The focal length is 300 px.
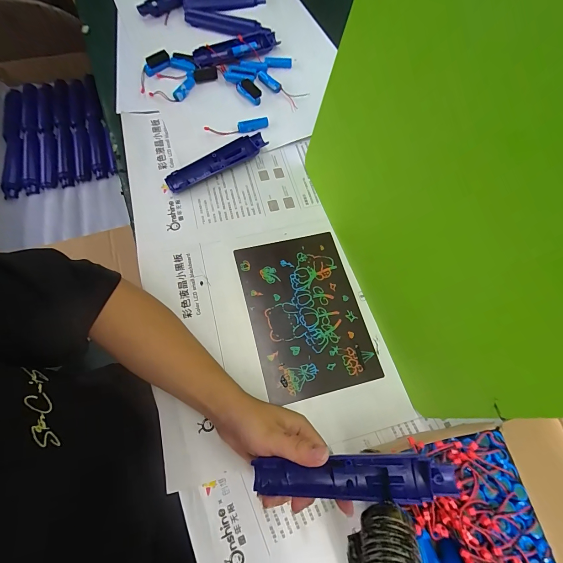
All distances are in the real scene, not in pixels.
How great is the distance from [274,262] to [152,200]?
203 millimetres

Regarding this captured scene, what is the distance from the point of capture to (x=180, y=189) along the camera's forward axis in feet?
1.441

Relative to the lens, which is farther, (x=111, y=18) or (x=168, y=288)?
(x=111, y=18)

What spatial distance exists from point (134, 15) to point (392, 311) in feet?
2.488

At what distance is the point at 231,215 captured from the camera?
442mm

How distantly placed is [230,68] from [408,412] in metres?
0.599

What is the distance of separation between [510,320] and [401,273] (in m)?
0.223

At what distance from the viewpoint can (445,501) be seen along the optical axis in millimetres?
268

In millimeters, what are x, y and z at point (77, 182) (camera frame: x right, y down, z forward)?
(-435, -211, 633)

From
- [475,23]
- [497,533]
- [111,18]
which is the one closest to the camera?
[497,533]

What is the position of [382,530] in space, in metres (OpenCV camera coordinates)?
(0.070, 0.172, 0.205)

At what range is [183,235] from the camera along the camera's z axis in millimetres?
420

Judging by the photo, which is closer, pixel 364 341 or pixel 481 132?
pixel 364 341

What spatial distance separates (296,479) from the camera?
0.262 meters

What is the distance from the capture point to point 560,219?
1.771ft

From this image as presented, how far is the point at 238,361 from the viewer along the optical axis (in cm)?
37.1

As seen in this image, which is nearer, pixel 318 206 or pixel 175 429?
pixel 175 429

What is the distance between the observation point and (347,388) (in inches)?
14.27

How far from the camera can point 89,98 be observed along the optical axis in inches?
26.17

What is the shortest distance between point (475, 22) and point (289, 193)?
292 mm

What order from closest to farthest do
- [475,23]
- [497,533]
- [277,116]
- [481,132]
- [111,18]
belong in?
1. [497,533]
2. [475,23]
3. [481,132]
4. [277,116]
5. [111,18]

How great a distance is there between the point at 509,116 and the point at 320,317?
1.351 ft

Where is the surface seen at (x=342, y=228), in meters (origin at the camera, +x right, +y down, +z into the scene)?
(0.116, -0.100, 0.577)
